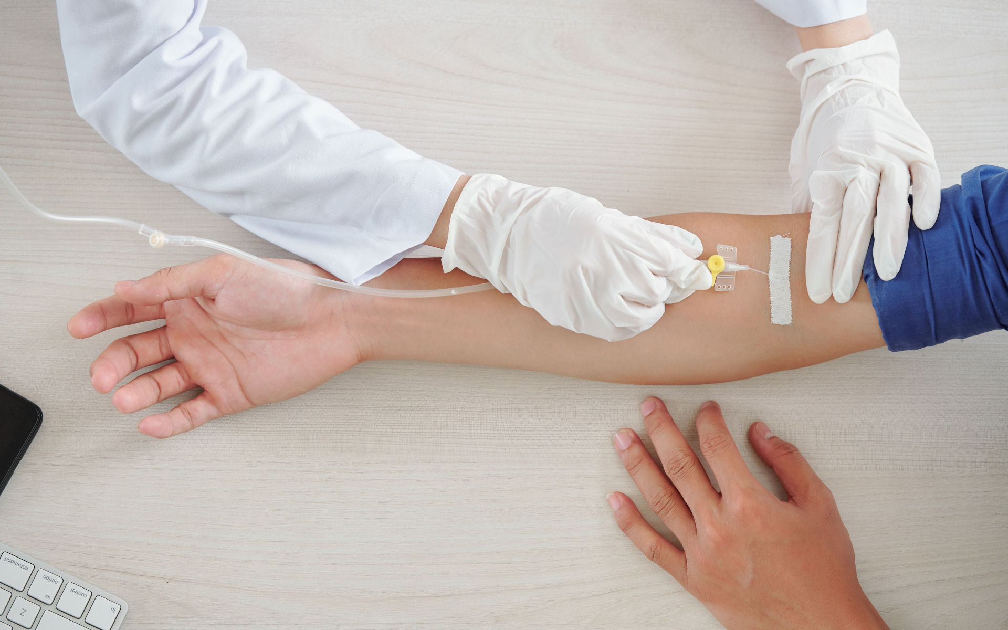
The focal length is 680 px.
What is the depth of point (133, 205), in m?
0.556
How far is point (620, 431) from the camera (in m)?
0.553
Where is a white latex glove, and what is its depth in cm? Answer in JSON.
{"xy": [858, 164], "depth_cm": 49.8}
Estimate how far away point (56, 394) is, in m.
0.544
